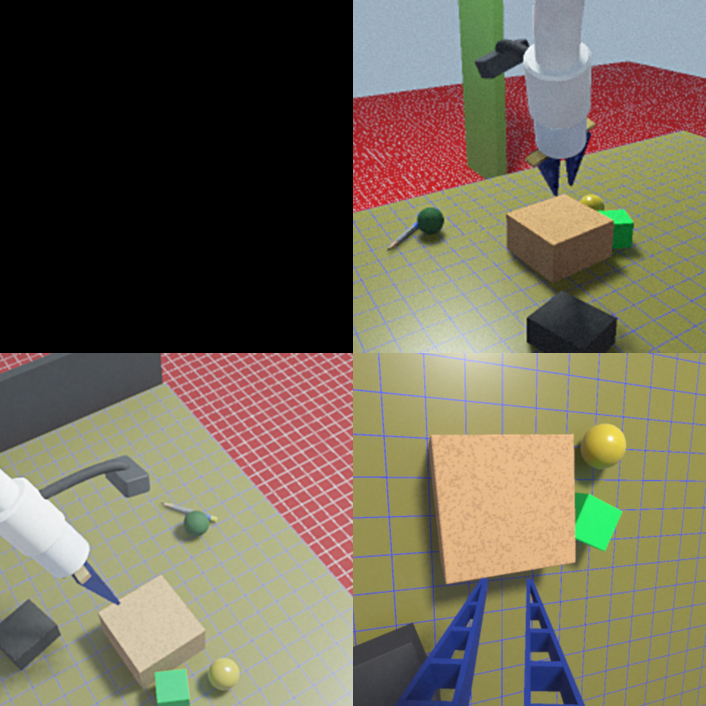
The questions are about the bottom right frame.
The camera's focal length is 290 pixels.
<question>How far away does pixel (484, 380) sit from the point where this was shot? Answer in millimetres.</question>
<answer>259 millimetres.</answer>
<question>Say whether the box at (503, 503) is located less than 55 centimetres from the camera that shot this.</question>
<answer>Yes.</answer>
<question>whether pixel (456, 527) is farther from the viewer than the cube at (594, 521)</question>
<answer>No.</answer>
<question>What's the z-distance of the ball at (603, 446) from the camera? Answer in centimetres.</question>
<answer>26.9 centimetres or so.</answer>
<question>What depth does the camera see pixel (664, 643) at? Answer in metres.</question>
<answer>It's about 0.401 metres away.</answer>
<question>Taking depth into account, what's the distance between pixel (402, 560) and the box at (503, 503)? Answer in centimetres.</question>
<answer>Estimated: 11.4 centimetres.</answer>
